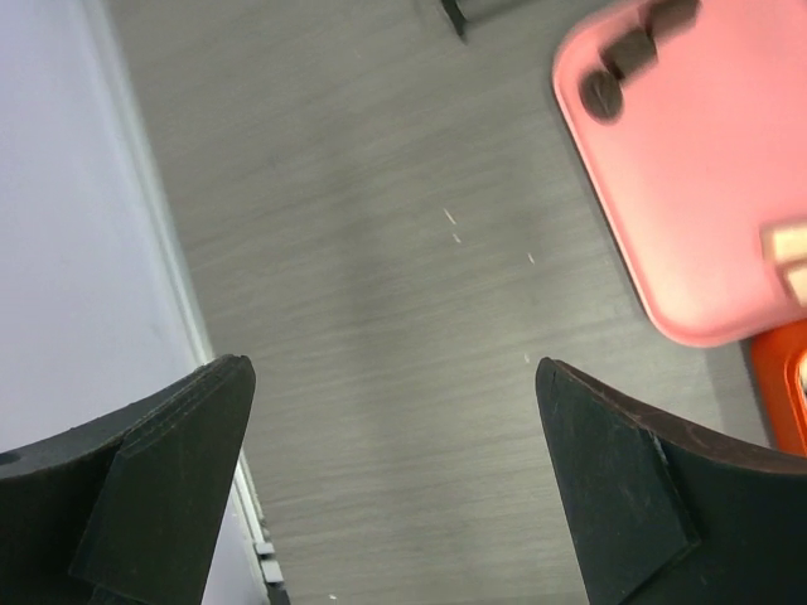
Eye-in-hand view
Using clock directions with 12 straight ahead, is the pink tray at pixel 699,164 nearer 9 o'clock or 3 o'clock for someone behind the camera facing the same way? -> 3 o'clock
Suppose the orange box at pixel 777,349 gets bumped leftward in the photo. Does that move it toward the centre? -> Yes
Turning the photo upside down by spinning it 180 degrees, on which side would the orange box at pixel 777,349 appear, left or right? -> Left
